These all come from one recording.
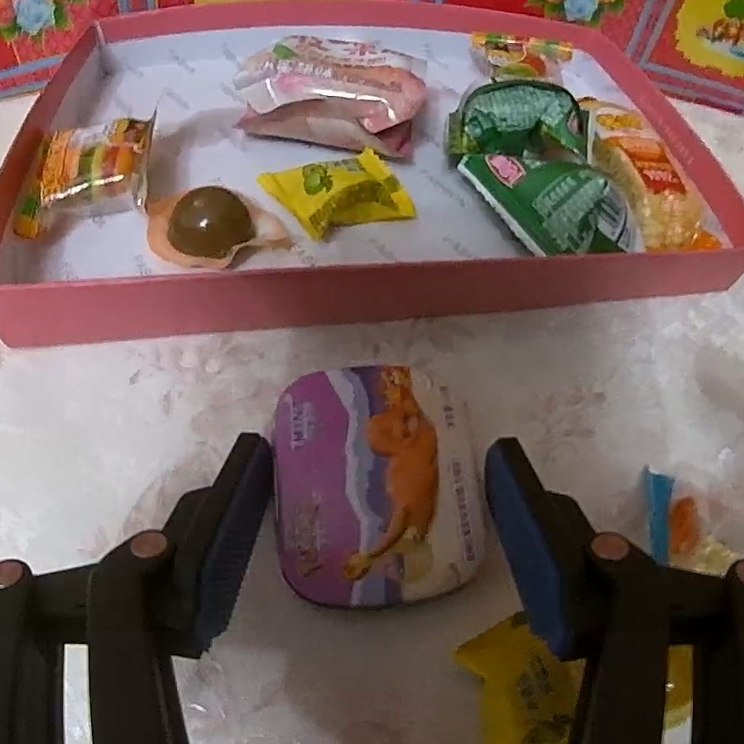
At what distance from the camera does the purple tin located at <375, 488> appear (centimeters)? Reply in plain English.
The depth at the purple tin located at <375, 488> is 10.7 centimetres.

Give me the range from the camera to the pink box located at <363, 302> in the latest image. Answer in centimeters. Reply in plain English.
The camera sees the pink box located at <363, 302> in the latest image at a depth of 14.1 centimetres.

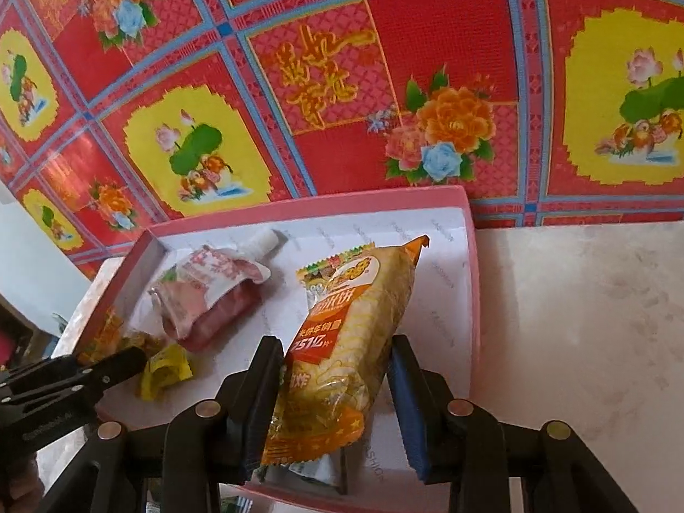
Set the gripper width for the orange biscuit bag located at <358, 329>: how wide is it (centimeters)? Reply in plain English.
The physical width of the orange biscuit bag located at <358, 329> comes out to 3.4 centimetres.

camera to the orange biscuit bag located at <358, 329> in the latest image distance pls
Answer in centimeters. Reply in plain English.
The camera's distance to the orange biscuit bag located at <358, 329> in the latest image comes out to 10.8 centimetres.

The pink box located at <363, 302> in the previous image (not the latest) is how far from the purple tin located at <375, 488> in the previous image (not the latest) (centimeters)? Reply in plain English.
The distance of the purple tin located at <375, 488> in the previous image (not the latest) from the pink box located at <363, 302> in the previous image (not the latest) is about 5.4 centimetres.

